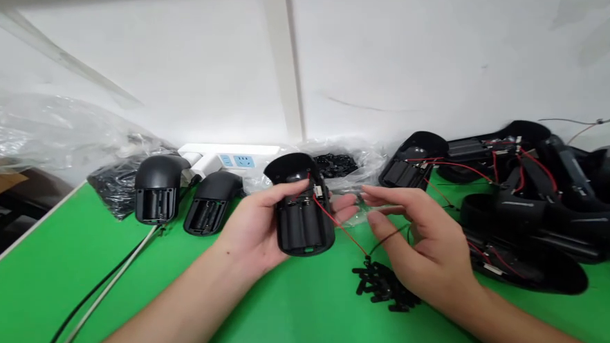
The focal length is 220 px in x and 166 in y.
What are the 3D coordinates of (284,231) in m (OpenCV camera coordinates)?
(-0.019, 0.077, 0.210)

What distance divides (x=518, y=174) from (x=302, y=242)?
0.991 feet

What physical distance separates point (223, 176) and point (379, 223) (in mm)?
262

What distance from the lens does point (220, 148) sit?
0.391m

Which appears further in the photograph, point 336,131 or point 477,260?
point 336,131

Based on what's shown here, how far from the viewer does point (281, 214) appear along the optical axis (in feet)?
0.740

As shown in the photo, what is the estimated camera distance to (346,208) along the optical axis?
0.727 ft

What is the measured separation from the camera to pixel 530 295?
22.8cm

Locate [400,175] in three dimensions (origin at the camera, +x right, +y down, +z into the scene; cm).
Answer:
(13.6, 0.7, 31.1)

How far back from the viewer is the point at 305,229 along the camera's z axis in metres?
0.203

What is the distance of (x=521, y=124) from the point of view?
1.082 feet

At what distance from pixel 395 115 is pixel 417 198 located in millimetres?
214

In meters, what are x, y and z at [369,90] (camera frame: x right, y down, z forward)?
(0.090, -0.151, 0.308)

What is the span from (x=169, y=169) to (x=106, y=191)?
117 millimetres

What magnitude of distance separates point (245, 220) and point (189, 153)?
259 millimetres

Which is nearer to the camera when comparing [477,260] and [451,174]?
[477,260]

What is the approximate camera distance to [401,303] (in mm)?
230

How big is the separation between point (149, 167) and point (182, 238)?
5.77 inches

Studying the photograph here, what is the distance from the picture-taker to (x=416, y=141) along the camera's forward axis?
0.337 metres

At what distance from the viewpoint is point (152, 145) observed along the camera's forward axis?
1.261 feet
